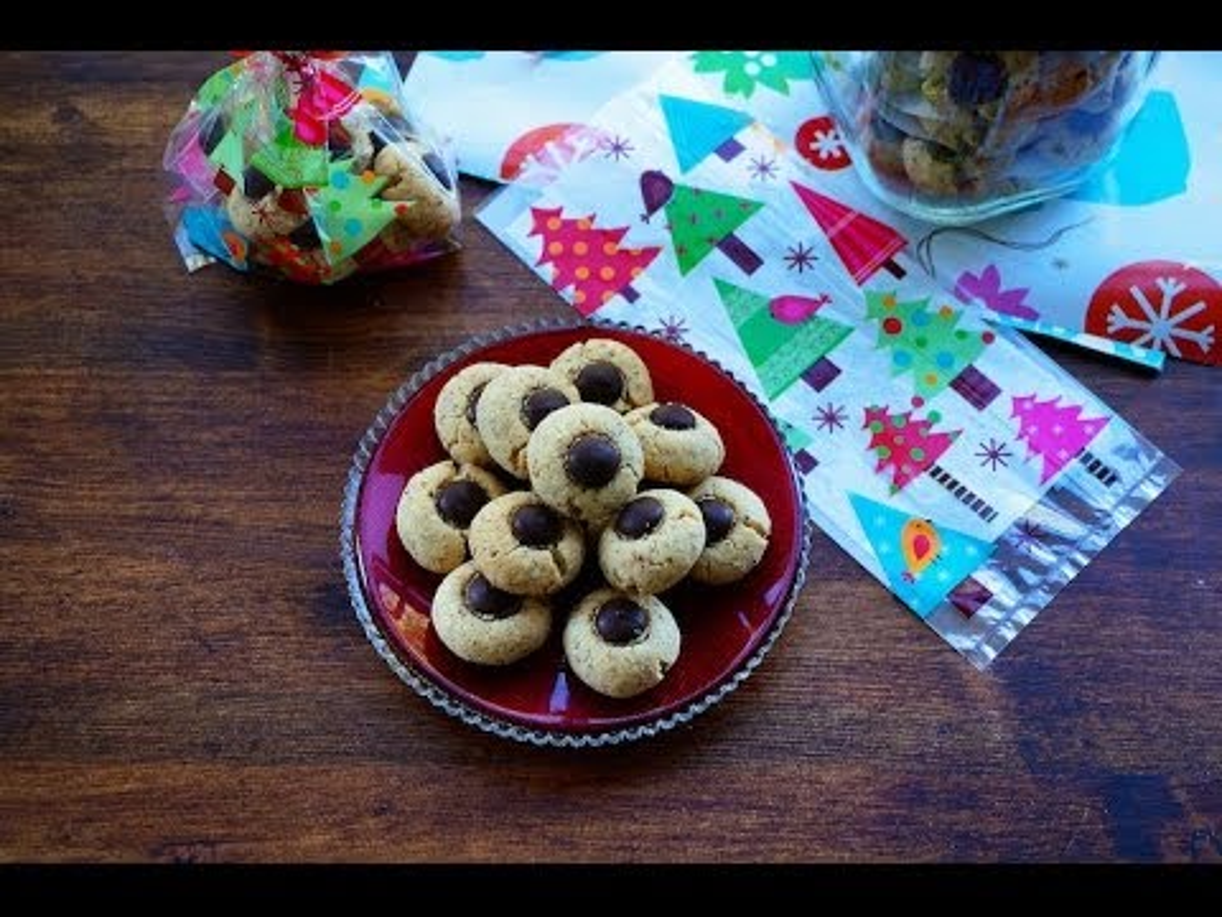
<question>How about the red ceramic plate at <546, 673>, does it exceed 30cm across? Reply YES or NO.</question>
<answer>NO.</answer>
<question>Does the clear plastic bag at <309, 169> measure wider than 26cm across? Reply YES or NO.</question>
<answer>NO.</answer>
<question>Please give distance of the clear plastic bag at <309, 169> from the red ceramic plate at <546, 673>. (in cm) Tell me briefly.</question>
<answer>About 21.6cm apart.</answer>
